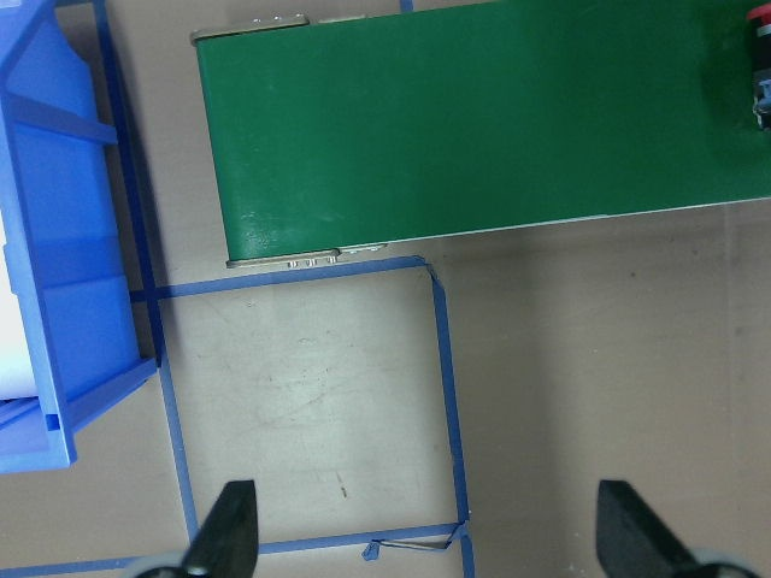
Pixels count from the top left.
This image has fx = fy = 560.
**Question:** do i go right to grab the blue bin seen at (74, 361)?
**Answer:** no

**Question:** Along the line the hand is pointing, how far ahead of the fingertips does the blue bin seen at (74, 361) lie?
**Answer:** 211mm

